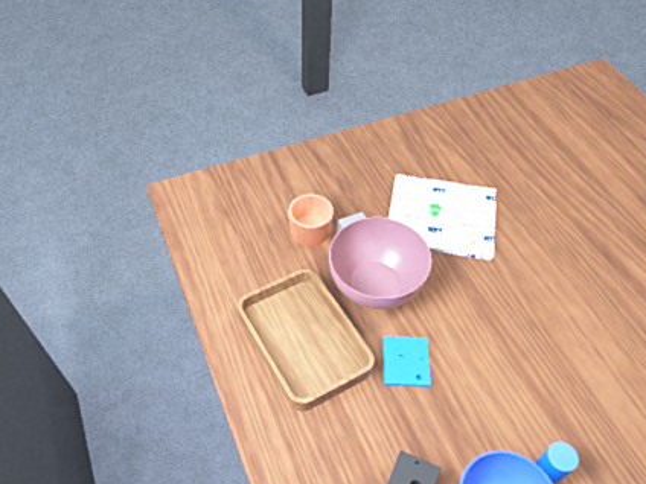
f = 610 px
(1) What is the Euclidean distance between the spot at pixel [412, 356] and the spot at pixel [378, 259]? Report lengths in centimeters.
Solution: 20
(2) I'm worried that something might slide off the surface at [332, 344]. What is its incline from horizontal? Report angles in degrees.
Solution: 0
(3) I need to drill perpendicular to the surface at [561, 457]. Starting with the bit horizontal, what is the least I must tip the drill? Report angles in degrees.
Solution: 89
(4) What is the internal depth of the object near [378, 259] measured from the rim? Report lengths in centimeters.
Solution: 8
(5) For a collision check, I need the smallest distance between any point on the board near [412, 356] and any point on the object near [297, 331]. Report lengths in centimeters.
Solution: 2
